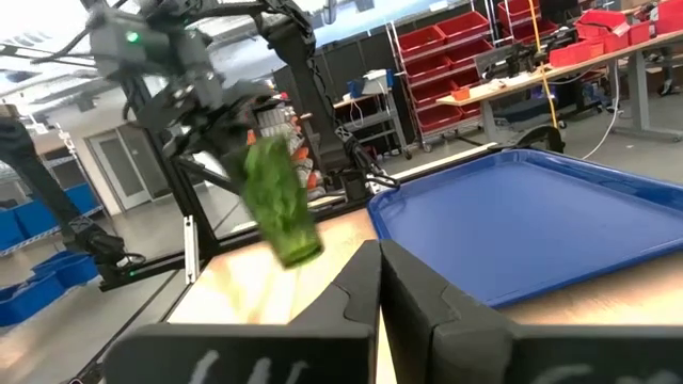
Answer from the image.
Question: please estimate depth for the spot at pixel column 505, row 302
Answer: It's roughly 1.0 ft from the lens.

Question: What's the range from the camera to the spot at pixel column 442, row 51?
Answer: Maybe 12.8 ft.

Question: how far away is the spot at pixel column 94, row 150 from the camera in this shot
Answer: Estimated at 15.3 ft.

Question: So is the spot at pixel column 575, row 64 further from the camera than 10 ft, would you say?
Answer: nope

Question: How far back from the lens is the spot at pixel column 40, row 94?
Answer: Approximately 14.3 ft.

Question: is the spot at pixel column 9, row 332 closer than 6 ft to the camera
Answer: nope

Question: Work out how far the spot at pixel column 416, row 104 is from the camera's viewpoint.
Answer: Approximately 13.2 ft.

Question: The spot at pixel column 416, row 104 from the spot at pixel column 505, row 302, distance?
Answer: About 12.9 ft.

